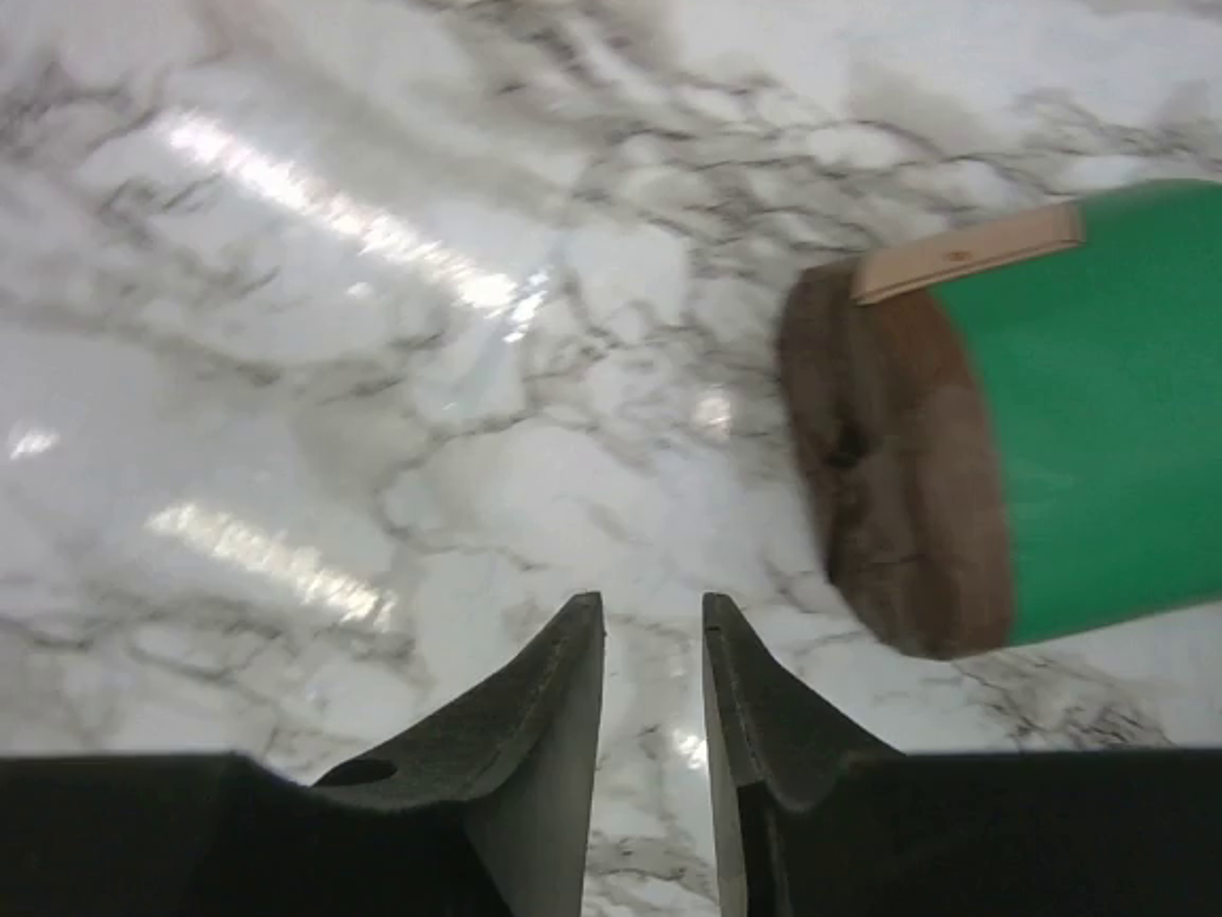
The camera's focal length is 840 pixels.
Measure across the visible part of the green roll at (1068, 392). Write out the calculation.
True span ≈ 10.6 cm
Edge pixels: (1061, 206), (1077, 630)
Span in the image = sqrt((1077 - 1061)^2 + (630 - 206)^2) = 424 px
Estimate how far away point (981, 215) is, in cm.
28.4
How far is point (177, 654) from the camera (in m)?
0.258
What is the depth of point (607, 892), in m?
0.287
